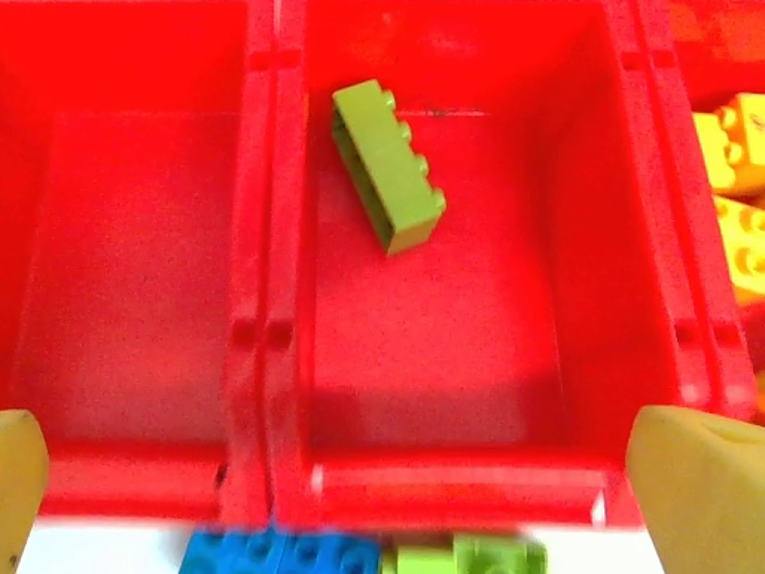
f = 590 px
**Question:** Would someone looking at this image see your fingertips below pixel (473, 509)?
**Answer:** No.

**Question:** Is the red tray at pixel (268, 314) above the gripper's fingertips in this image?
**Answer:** Yes.

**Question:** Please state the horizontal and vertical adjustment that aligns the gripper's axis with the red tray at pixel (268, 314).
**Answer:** The gripper should go 1.8 cm to the left and 2.2 cm down.

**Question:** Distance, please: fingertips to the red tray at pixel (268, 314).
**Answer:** I'd put it at 7.2 cm.

